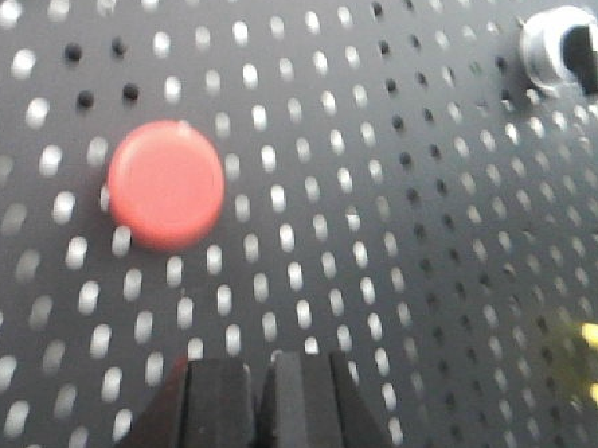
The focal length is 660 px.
If the toggle switch located at x=563, y=54 stays put and the red button located at x=165, y=186 is nudged so they touch, which way is the red button located at x=165, y=186 nudged, right or left, as the camera sees it?
=> right
A person stands across from the camera looking straight at it. To that person, is the red button located at x=165, y=186 on the left or right side of the toggle switch located at x=563, y=54?
=> right
